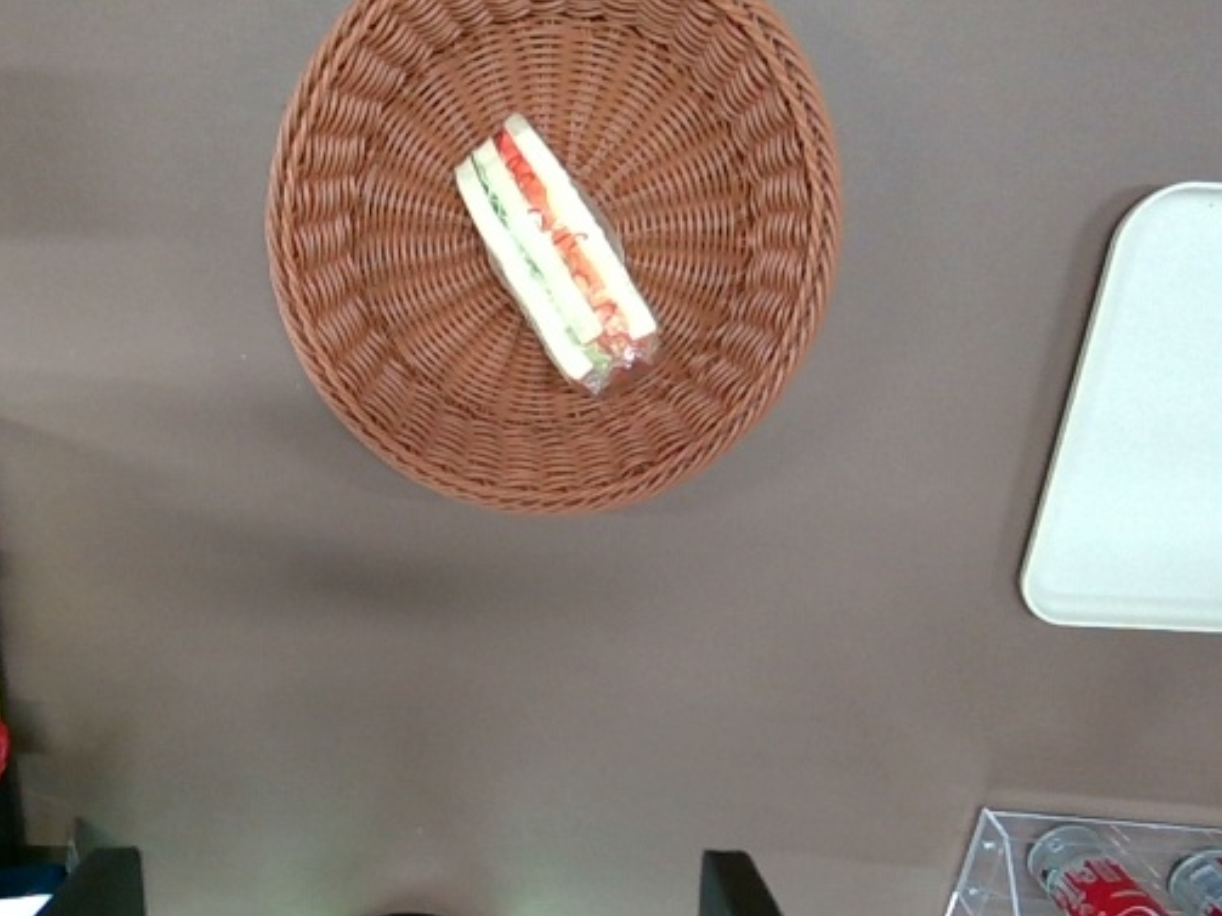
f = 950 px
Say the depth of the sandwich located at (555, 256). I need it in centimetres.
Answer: 44.8 cm.
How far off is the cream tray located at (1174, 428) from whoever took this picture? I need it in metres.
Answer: 0.563 m.
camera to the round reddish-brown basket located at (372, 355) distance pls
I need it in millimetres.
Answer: 536 mm.
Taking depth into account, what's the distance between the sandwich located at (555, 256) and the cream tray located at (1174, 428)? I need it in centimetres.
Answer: 40.2 cm.
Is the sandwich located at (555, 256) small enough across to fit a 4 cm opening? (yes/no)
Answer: No.
